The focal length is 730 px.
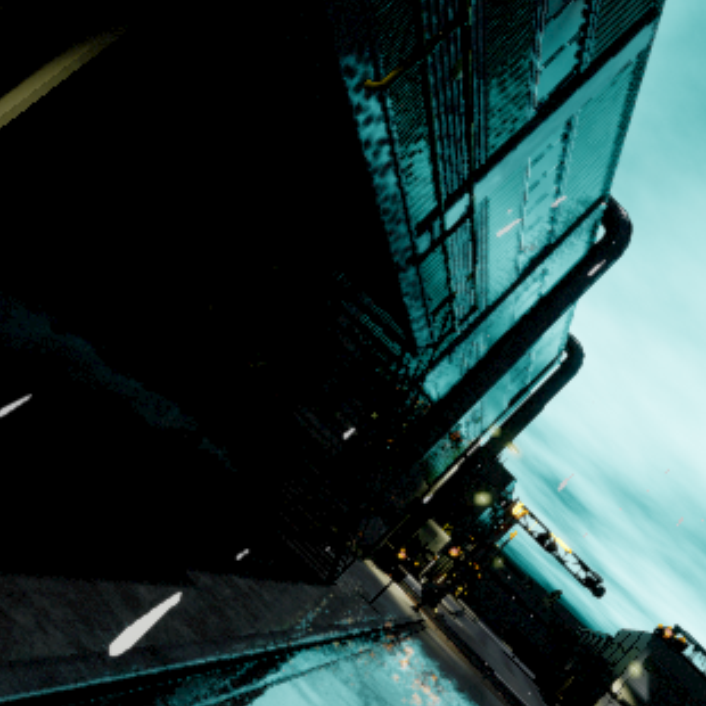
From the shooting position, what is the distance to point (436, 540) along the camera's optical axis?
7014cm

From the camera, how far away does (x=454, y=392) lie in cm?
2399

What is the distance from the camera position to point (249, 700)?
944cm

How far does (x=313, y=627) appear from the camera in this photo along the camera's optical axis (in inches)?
566

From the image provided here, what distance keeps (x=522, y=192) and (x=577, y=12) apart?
16.0 ft

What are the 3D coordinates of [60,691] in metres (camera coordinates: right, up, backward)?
(-2.14, -2.57, -5.85)

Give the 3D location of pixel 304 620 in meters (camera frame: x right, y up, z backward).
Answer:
(-0.84, -5.27, -14.40)

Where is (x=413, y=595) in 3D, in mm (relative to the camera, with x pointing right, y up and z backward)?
(3723, -13879, -40857)

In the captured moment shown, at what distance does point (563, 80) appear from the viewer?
1601 centimetres

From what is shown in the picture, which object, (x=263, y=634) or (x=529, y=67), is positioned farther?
(x=529, y=67)

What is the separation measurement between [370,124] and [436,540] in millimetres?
67501

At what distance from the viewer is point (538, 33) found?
1359cm

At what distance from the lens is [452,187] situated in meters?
15.5

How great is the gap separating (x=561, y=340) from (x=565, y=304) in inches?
487

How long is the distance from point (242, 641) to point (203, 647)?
1454mm

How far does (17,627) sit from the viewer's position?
6.22m

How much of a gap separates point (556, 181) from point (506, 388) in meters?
16.0

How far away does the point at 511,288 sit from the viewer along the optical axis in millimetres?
23206

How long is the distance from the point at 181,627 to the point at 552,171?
598 inches
